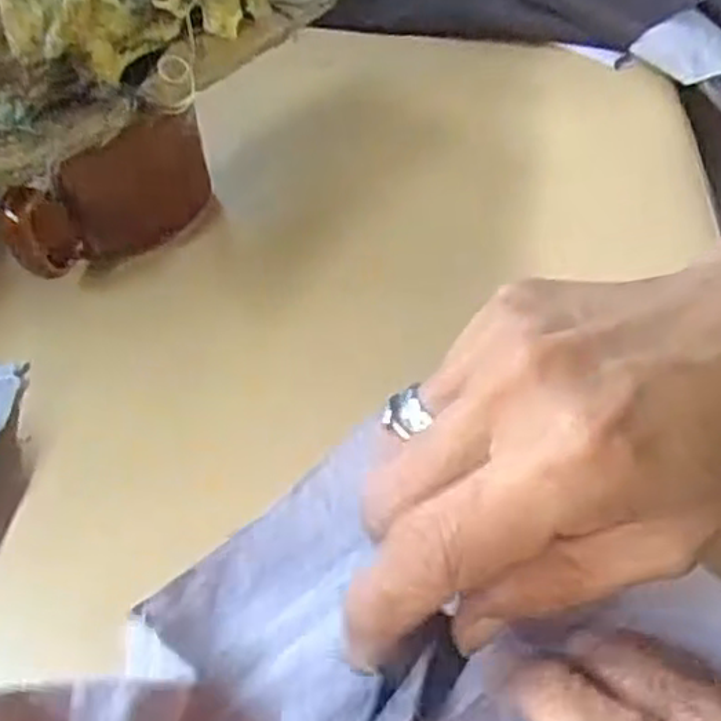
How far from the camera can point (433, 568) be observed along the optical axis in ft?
0.568

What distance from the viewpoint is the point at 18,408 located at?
0.307 m

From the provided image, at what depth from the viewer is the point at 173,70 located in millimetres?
314

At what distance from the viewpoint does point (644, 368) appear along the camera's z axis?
17.6cm

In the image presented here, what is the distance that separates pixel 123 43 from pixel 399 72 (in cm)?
18.8

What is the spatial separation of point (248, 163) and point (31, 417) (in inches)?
6.18

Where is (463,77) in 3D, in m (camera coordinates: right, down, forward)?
(0.050, -0.136, 0.452)

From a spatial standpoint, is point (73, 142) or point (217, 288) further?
point (217, 288)

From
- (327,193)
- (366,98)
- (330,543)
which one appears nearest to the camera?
(330,543)

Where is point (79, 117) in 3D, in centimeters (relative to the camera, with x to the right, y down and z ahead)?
(-9.0, -7.7, 29.7)

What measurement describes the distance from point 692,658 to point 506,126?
0.277 metres

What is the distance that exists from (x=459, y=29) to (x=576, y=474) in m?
0.365

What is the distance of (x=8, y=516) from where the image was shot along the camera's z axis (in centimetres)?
27.3

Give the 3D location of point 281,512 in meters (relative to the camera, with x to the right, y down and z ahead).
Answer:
(-0.022, 0.043, 0.251)

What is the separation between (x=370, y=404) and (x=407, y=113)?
0.507ft

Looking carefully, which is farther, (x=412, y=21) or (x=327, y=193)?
(x=412, y=21)

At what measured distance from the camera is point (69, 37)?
0.955 feet

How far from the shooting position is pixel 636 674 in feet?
0.626

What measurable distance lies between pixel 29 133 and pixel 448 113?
209mm

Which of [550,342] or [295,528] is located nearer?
[550,342]

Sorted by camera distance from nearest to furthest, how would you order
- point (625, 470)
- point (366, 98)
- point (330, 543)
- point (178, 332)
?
point (625, 470) → point (330, 543) → point (178, 332) → point (366, 98)

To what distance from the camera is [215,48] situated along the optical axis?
0.327 metres

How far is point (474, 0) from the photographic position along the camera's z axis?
467 millimetres
